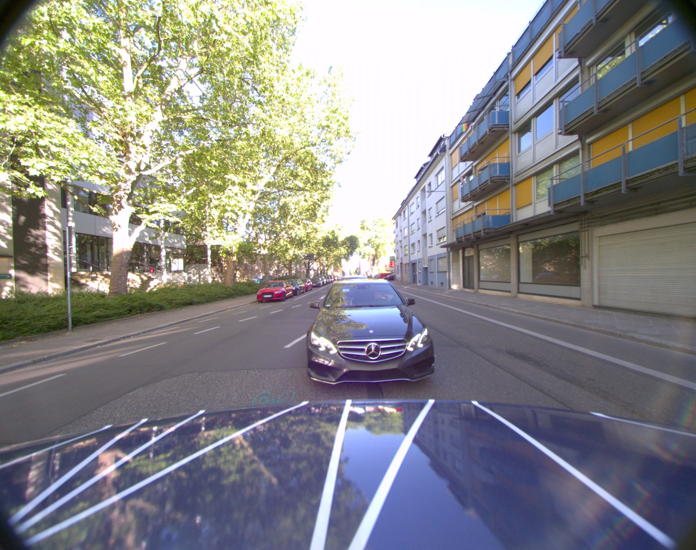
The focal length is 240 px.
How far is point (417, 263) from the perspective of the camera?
32243mm

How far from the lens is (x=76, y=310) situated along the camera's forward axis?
825 cm

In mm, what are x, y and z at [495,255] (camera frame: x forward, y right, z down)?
(16773, 10048, -1496)

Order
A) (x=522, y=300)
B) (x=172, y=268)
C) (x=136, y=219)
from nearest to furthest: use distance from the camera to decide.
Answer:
(x=136, y=219) < (x=522, y=300) < (x=172, y=268)

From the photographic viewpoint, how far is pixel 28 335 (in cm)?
666

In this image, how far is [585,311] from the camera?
9053 millimetres

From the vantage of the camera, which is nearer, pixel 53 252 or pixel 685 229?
pixel 685 229

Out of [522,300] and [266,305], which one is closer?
[522,300]

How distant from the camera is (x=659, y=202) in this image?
6.86 meters

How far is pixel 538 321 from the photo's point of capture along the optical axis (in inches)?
328

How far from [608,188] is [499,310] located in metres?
5.36

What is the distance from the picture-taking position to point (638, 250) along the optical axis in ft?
24.6

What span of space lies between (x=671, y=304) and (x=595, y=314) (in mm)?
1851

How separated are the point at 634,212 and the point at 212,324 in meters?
14.6

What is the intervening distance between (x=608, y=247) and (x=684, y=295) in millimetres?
2444

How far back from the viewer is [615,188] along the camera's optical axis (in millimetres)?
6771

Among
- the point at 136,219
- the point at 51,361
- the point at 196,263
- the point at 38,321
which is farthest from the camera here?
the point at 196,263

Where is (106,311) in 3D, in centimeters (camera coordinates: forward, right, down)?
(897, -891, 124)

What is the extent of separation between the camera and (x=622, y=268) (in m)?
7.93

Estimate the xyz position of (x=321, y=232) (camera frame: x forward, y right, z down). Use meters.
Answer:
(42.51, -4.94, -7.76)

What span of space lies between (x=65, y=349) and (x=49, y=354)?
15.3 inches

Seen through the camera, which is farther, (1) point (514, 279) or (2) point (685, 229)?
(1) point (514, 279)

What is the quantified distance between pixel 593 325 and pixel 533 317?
1.65 m
